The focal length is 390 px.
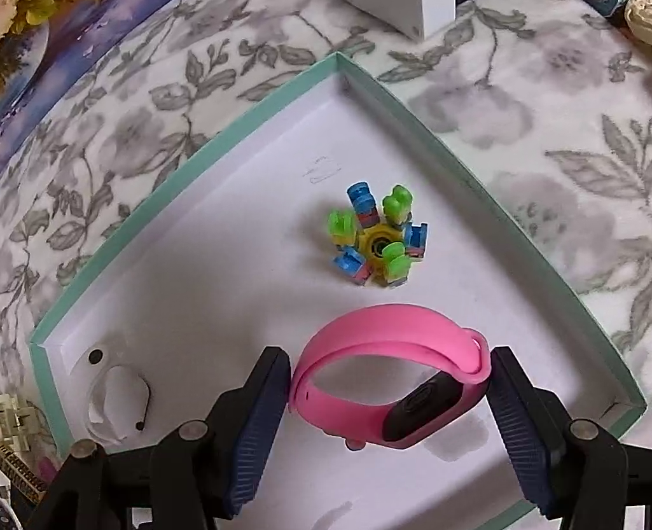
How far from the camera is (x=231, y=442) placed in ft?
0.245

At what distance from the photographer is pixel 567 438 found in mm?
64

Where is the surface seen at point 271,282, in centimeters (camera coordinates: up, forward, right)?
(-0.9, 19.9, -2.8)

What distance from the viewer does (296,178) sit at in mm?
210

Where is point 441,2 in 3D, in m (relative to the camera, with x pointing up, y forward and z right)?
(0.153, 0.183, 0.062)

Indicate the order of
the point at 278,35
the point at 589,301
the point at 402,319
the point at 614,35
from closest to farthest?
the point at 402,319 < the point at 589,301 < the point at 614,35 < the point at 278,35

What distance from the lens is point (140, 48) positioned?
309 mm

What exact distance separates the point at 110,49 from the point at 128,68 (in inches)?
2.85

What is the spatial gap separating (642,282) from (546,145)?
87mm

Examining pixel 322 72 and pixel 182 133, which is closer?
pixel 322 72

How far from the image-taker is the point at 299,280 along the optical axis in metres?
0.195

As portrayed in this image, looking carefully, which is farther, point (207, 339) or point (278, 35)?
point (278, 35)

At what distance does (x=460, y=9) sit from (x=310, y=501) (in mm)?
306

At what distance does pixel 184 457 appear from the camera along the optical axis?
0.226 feet

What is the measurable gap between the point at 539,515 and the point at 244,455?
0.147m

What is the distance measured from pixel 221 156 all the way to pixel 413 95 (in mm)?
114

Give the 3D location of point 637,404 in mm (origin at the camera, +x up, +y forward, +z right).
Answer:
(-59, 112, 122)

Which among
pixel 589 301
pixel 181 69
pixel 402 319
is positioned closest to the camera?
pixel 402 319

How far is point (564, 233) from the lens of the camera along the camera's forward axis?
16.0cm

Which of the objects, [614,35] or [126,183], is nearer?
[614,35]

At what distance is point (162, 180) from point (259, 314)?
0.124 m

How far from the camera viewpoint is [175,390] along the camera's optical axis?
0.669 ft

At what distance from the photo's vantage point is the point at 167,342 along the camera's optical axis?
21.2 centimetres
